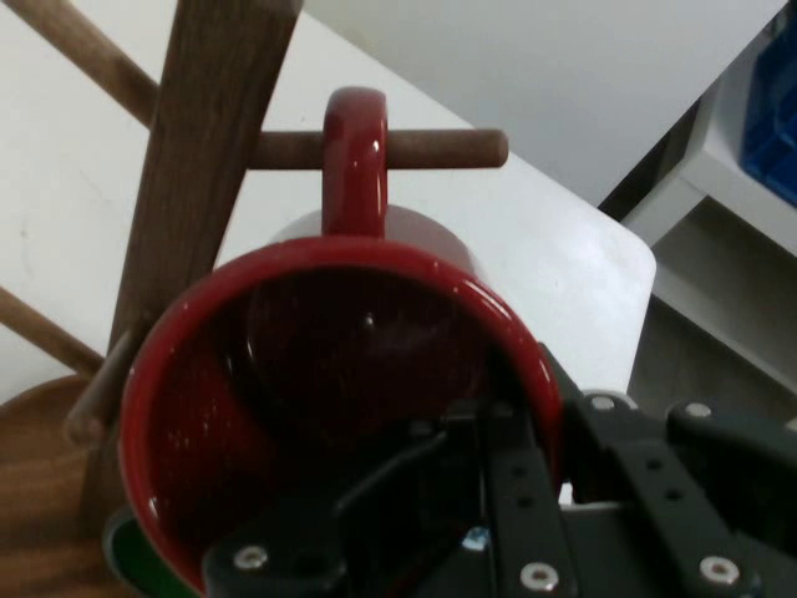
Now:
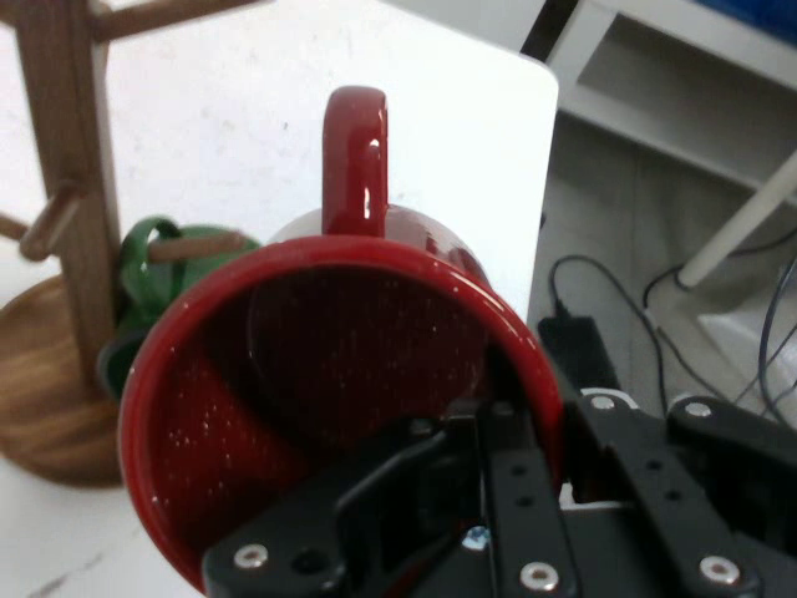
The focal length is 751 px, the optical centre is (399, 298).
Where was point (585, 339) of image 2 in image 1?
hidden
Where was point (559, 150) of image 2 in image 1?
hidden
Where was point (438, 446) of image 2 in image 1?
moved
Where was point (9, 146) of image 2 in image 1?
[69, 209]
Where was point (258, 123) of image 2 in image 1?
hidden
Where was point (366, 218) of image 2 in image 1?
moved
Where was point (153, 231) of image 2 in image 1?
hidden
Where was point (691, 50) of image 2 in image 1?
[761, 244]
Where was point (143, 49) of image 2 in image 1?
hidden
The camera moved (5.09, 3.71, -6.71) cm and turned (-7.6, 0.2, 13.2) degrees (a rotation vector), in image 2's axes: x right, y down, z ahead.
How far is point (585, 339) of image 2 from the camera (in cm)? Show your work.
Match in image 1: hidden, so can't triangulate
Depth by eye ≈ 123.0 cm
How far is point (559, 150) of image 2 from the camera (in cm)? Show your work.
Match in image 1: hidden, so can't triangulate
Depth by eye ≈ 152.1 cm
